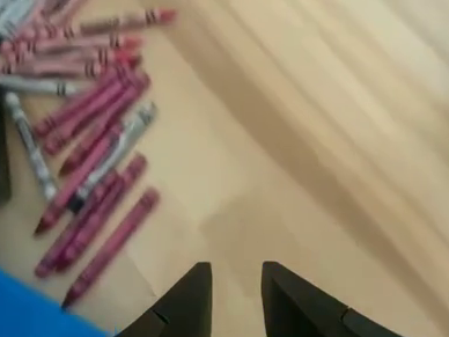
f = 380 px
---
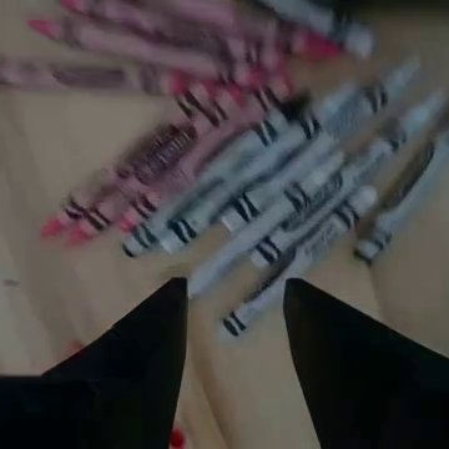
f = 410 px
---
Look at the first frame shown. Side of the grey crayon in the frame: left.
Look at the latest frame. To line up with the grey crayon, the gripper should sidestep right.
